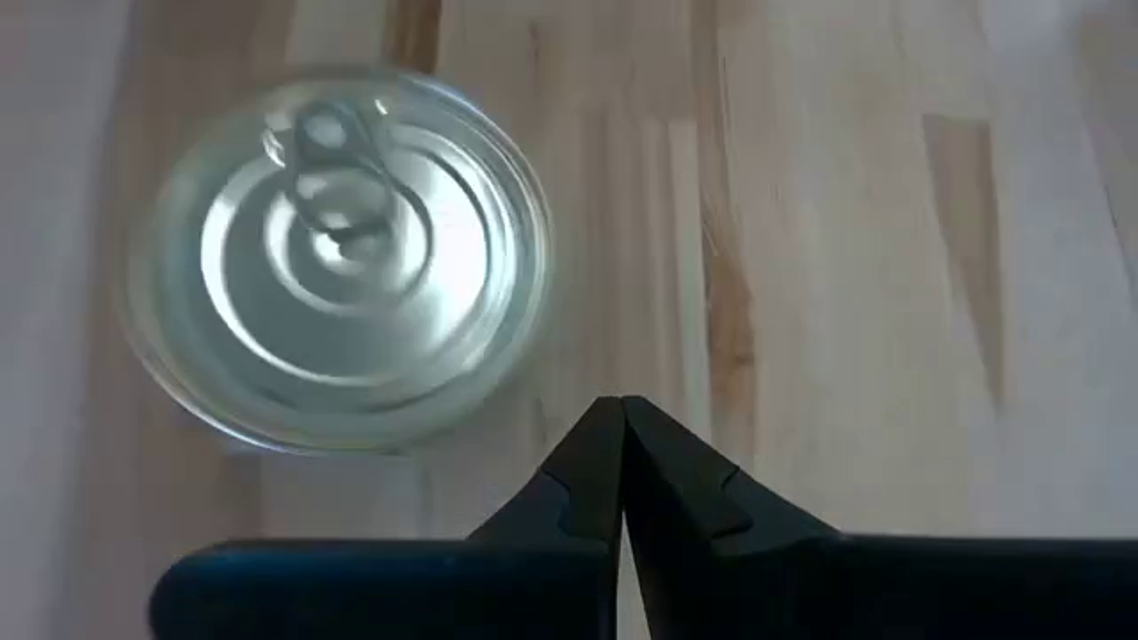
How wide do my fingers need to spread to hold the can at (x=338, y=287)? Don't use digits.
twelve centimetres
